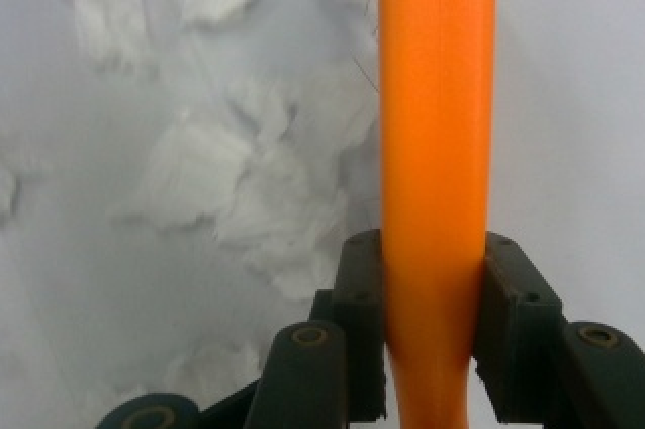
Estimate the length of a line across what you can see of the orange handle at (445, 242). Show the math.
Real size: about 2.0 cm
Edge pixels: (385, 242), (484, 242)
Size in pixels = 484 - 385 = 99 px
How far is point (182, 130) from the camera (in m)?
0.171
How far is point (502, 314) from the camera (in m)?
0.079
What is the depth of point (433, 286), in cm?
8.9
